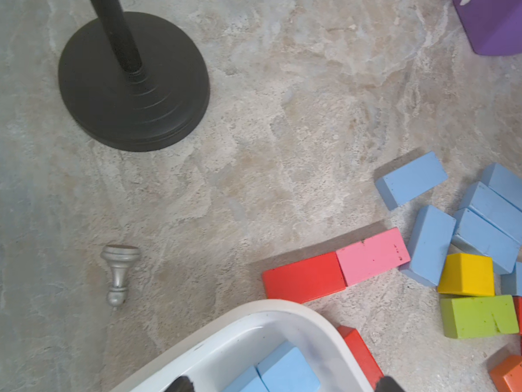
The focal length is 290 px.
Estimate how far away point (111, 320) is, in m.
0.200
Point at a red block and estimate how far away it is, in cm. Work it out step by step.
Position in the image: (307, 279)
Endpoints: (265, 292), (340, 270)
Size in pixels = √((340 - 265)² + (292 - 270)²) = 78 px
Real size ≈ 5.9 cm
Distance = focal length · real size / size in pixels = 290 · 5.9 / 78 = 21.9 cm
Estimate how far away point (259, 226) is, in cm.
23.2
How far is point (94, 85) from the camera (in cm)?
21.8
